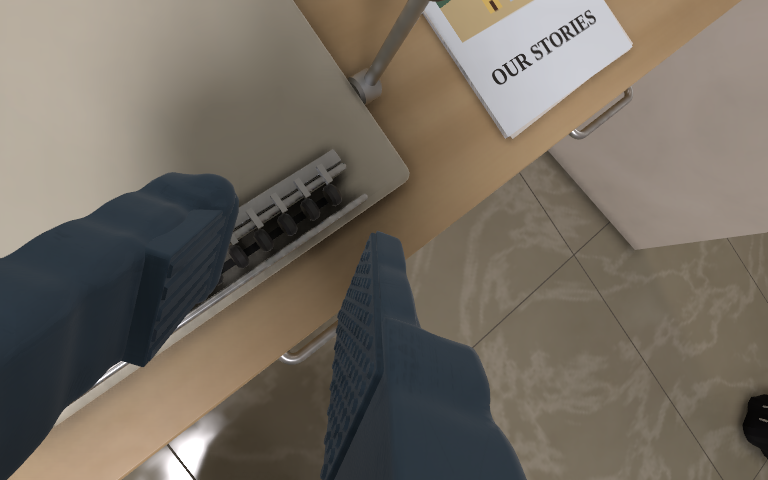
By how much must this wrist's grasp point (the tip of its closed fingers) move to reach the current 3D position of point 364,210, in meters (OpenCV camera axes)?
(-0.001, -0.027, 0.114)

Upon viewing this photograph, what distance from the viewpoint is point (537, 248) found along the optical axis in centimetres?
126.7

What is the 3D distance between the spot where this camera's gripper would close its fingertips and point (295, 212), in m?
0.106

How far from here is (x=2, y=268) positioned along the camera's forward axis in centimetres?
6.6

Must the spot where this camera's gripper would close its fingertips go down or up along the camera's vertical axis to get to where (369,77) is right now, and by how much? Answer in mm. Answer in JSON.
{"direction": "up", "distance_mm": 101}

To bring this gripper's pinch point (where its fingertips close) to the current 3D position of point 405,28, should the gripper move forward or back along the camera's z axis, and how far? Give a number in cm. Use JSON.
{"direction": "forward", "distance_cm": 6.4}

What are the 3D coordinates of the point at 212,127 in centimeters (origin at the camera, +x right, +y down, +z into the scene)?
(-8.7, -5.7, 23.3)

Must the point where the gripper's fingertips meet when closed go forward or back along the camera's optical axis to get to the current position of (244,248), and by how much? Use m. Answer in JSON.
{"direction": "forward", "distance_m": 0.086}

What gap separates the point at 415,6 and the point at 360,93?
7.6 centimetres

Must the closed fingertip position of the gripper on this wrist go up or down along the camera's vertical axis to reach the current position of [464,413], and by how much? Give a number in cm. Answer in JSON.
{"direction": "down", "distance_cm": 1.7}

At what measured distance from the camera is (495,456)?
0.065 metres

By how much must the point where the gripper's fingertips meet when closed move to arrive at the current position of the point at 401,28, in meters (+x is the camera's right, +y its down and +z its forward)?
(0.018, -0.107, 0.065)

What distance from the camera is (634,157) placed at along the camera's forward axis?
112.4 centimetres

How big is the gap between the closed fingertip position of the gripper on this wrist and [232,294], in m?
0.106

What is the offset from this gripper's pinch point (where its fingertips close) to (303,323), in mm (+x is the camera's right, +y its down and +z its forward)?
(-36, 37, 116)

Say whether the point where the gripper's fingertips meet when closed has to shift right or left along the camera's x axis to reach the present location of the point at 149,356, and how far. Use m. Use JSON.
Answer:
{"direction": "left", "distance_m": 0.039}

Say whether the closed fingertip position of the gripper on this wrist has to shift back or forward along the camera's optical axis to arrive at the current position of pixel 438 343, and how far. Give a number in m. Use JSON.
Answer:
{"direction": "back", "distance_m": 0.057}

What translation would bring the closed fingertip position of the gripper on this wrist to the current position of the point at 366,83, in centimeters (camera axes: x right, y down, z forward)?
(0.0, -10.0, 11.8)
